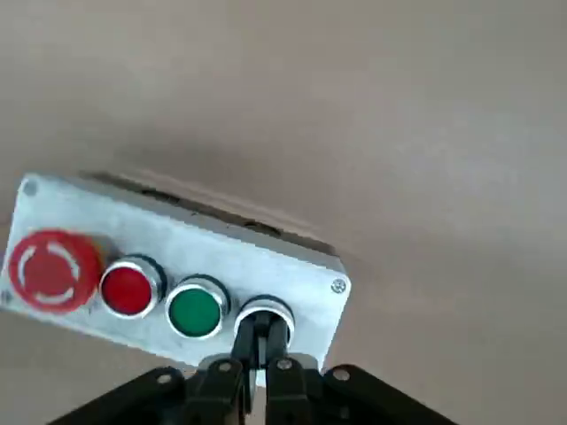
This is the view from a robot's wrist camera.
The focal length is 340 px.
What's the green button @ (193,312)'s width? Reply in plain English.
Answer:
The physical width of the green button @ (193,312) comes out to 0.023 meters.
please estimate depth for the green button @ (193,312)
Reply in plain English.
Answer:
The green button @ (193,312) lies at roughly 0.157 meters from the camera.
